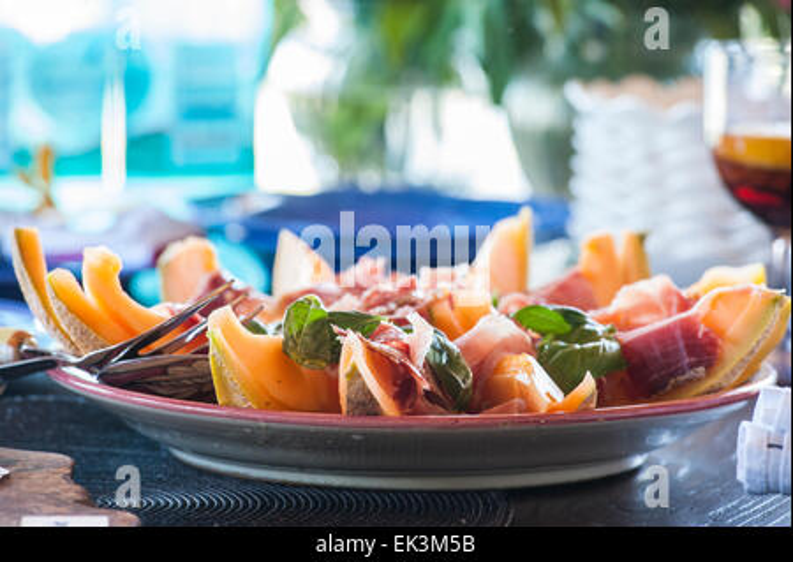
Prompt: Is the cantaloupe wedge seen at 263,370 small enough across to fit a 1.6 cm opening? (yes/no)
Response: no

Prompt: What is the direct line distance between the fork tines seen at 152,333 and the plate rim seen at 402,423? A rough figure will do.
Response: 17 cm

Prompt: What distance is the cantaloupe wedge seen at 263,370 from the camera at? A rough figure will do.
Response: 90 cm

